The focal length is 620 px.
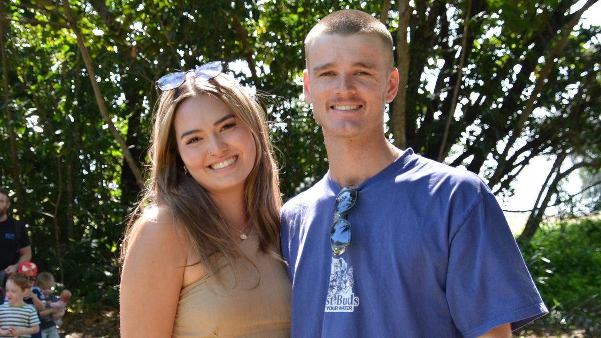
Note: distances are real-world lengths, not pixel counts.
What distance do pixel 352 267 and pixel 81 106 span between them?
21.4 feet

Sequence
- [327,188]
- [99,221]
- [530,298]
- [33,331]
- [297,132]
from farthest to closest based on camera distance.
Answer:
1. [99,221]
2. [297,132]
3. [33,331]
4. [327,188]
5. [530,298]

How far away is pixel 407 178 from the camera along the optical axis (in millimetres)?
2172

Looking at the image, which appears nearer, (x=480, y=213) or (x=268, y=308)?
(x=480, y=213)

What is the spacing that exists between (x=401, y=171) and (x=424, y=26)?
5414 millimetres

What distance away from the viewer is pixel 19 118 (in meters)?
7.50

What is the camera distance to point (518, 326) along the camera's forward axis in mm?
2025

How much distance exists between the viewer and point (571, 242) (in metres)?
9.41

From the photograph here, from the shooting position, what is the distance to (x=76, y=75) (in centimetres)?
762

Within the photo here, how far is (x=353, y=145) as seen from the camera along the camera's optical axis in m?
2.34

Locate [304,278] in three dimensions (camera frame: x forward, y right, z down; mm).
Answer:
(2359, 13, 413)

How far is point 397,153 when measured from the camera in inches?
93.1

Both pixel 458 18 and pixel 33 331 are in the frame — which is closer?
pixel 33 331

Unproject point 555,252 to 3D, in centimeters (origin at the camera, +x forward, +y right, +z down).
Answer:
(923, 377, 124)

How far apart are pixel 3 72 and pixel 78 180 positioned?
5.66 feet

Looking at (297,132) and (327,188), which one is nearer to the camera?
(327,188)

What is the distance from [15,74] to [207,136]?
21.4 feet

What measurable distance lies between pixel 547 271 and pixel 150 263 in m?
7.26

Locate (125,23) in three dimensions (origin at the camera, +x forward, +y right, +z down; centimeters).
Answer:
(696, -196, -162)

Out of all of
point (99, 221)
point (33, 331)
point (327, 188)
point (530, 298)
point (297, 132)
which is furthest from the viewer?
point (99, 221)

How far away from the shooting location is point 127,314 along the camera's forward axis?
2.44 metres

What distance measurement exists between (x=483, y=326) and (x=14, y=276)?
17.7 feet

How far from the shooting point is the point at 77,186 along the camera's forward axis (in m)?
8.73
